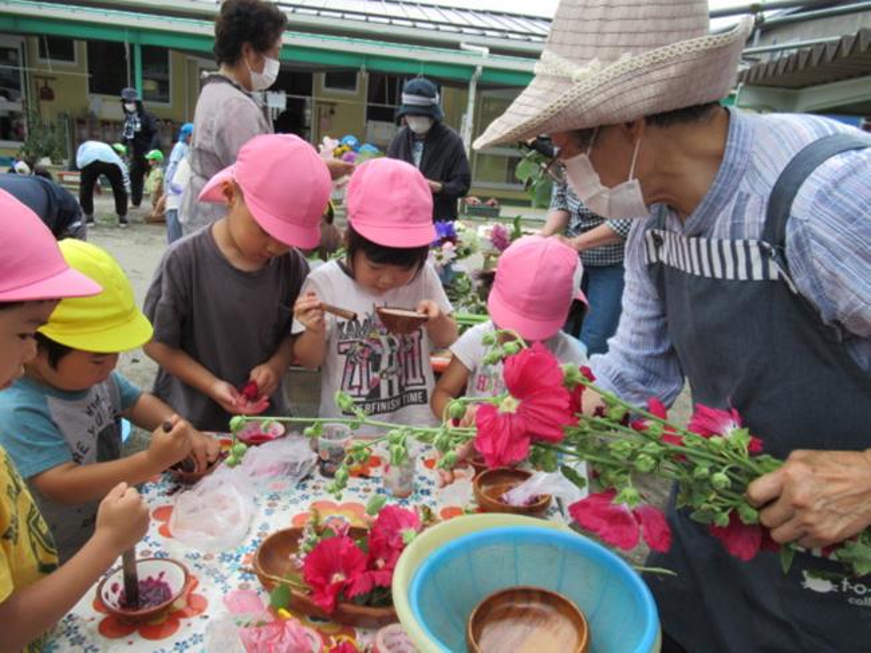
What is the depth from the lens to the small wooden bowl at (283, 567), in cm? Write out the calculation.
Edges: (255, 552), (396, 620)
True size across the view ≈ 31.4 cm
Size in pixels = √((396 − 255)² + (620 − 552)²) = 157 px
Focal length ≈ 620 px
Depth = focal length × true size ÷ size in pixels = 620 × 31.4 ÷ 157 = 124.0 cm
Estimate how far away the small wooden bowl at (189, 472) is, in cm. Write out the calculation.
Edges: (171, 483), (224, 452)
True size across the view ≈ 15.8 cm
Size in pixels = √((224 − 171)² + (483 − 452)²) = 61 px
Depth = focal length × true size ÷ size in pixels = 620 × 15.8 ÷ 61 = 160.6 cm
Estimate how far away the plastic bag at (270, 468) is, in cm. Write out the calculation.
Edges: (239, 477), (315, 454)
True size across the view ≈ 22.0 cm
Size in pixels = √((315 − 239)² + (477 − 454)²) = 79 px
Depth = focal length × true size ÷ size in pixels = 620 × 22.0 ÷ 79 = 172.7 cm
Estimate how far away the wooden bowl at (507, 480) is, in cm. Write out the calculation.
Edges: (473, 489), (551, 495)
True size across the view ≈ 19.8 cm
Size in pixels = √((551 − 473)² + (495 − 489)²) = 78 px
Depth = focal length × true size ÷ size in pixels = 620 × 19.8 ÷ 78 = 157.4 cm
